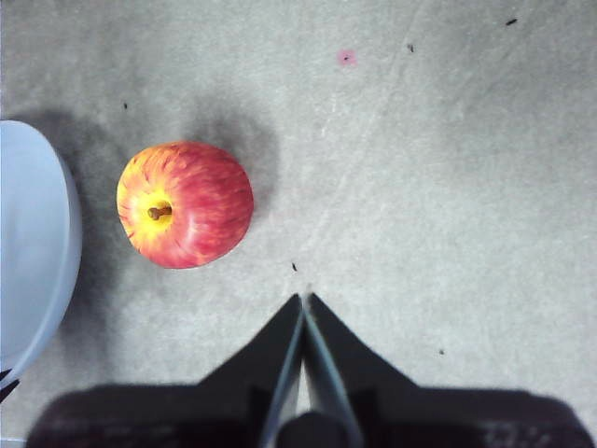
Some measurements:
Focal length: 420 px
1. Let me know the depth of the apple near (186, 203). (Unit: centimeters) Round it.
approximately 22cm
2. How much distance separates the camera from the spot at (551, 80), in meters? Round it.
approximately 0.23m
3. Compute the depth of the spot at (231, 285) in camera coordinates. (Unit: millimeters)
approximately 294mm
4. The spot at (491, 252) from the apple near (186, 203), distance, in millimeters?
approximately 173mm
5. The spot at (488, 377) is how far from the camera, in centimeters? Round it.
approximately 25cm
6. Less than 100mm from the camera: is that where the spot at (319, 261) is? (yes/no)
no
